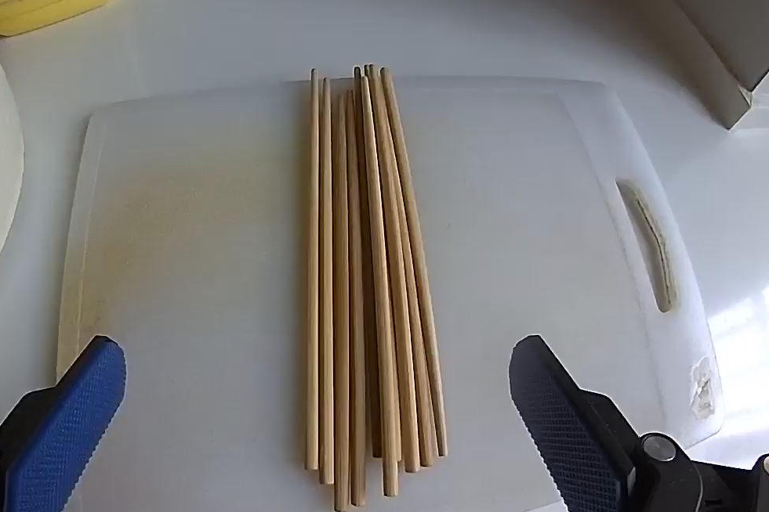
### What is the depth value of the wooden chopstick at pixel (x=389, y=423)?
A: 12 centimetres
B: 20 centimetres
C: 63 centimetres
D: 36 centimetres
B

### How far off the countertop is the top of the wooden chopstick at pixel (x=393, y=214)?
2 centimetres.

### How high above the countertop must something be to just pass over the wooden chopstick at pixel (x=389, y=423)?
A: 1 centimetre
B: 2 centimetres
B

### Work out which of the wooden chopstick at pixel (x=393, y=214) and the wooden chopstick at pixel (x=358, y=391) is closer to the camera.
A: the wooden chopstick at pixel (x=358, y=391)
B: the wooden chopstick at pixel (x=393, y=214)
A

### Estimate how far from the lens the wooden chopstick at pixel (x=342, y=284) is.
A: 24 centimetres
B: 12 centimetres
A

